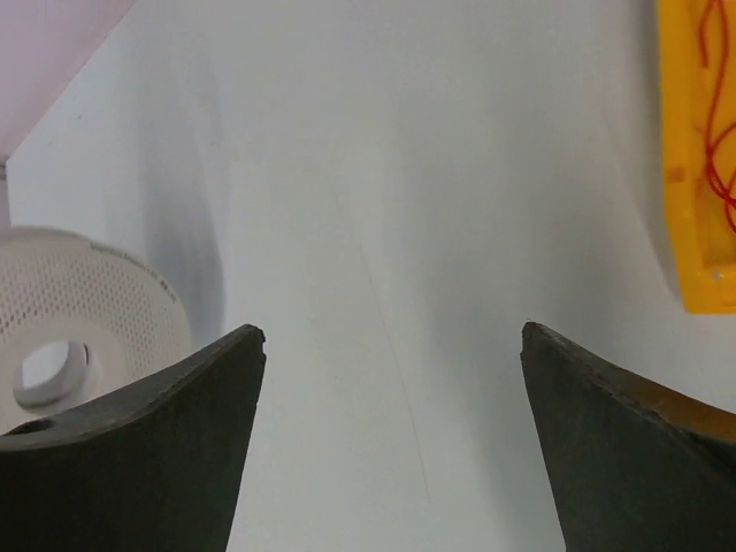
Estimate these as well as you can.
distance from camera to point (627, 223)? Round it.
27 centimeters

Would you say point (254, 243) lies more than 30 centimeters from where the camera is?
yes

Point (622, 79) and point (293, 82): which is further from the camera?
point (293, 82)

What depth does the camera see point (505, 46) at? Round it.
32 centimeters

